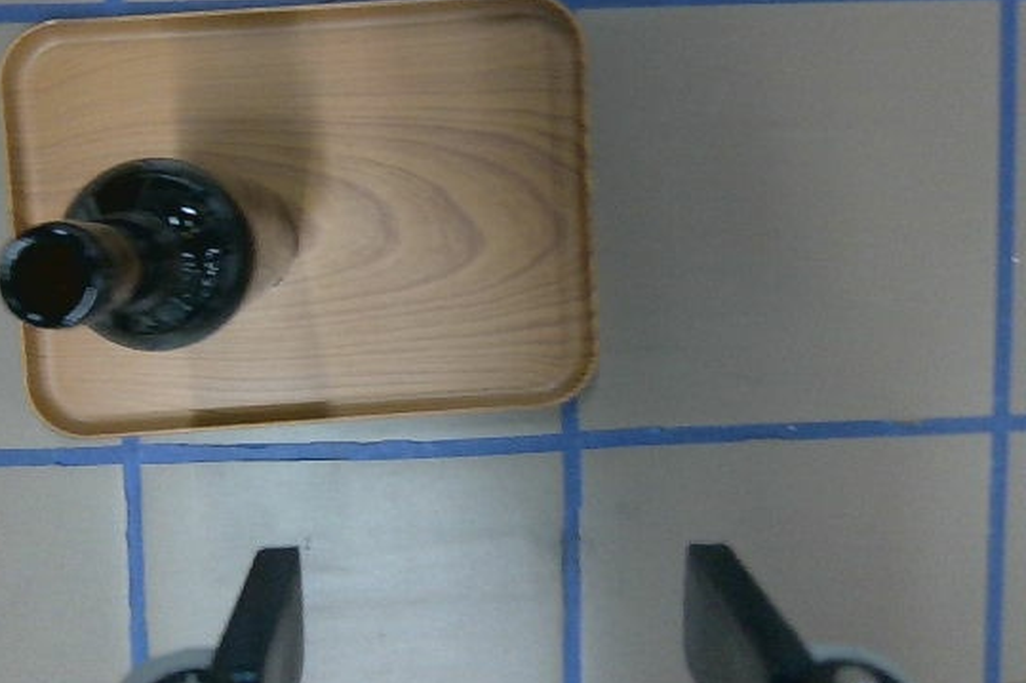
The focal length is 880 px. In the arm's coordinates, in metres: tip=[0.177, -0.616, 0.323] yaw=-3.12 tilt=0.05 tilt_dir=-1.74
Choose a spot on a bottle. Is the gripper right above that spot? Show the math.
Bottle: pixel (157, 255)
Going straight down, the gripper lands at: (440, 339)
Error right in the picture ≈ -0.096 m
Error up in the picture ≈ 0.055 m
Picture right, in the arm's axes = (cos(yaw), sin(yaw)) = (cos(-3.12), sin(-3.12)) = (-1.000, -0.022)
Picture up, in the arm's axes = (-sin(yaw), cos(yaw)) = (0.022, -1.000)
Move = error right × picture right + error up × picture up = -0.096 × (-1.000, -0.022) + 0.055 × (0.022, -1.000) = (0.097, -0.053) m
New position = tip + move = (0.177, -0.616) + (0.097, -0.053) = (0.274, -0.669) m
Length of the move = √(0.097² + (-0.053)²) = 0.111 m
Lined up (within 0.02 m)? 0.111 ≥ 0.02, so no
